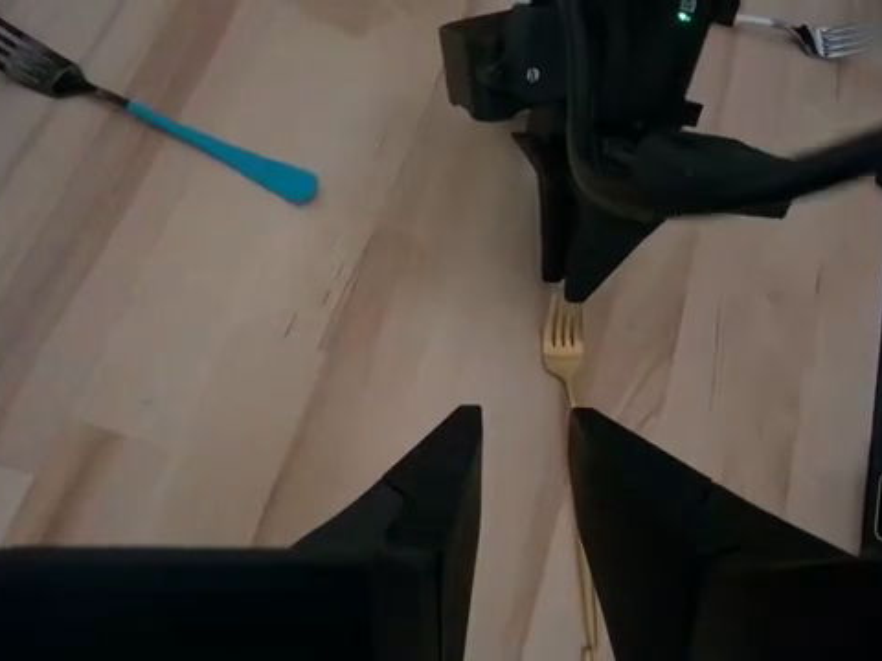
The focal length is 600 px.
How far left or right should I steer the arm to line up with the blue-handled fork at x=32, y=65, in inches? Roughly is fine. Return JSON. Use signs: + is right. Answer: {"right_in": -9}
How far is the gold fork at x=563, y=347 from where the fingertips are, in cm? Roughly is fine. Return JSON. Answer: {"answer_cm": 22}
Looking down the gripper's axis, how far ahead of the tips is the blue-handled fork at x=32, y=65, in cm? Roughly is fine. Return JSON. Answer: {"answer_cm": 21}
